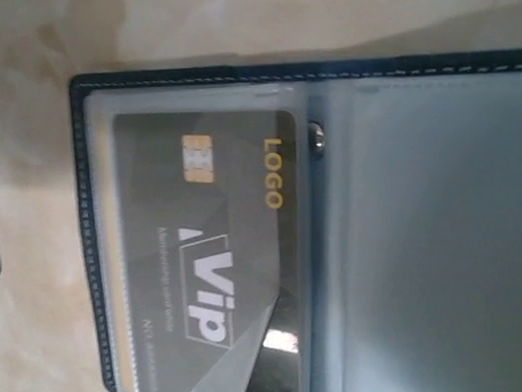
Would recording the width of the dark credit card marked LOGO in place of the width of the VIP-marked credit card located at (x=208, y=194) overestimate or underestimate the true width of the VIP-marked credit card located at (x=208, y=194)? Underestimate.
Photographed from the same distance, which would take up more pixels in the image, the VIP-marked credit card located at (x=208, y=194) or the dark credit card marked LOGO? The VIP-marked credit card.
Cropping in from just one edge, from which edge, bottom or top, would the dark credit card marked LOGO survive longer than the VIP-marked credit card located at (x=208, y=194)? Top.
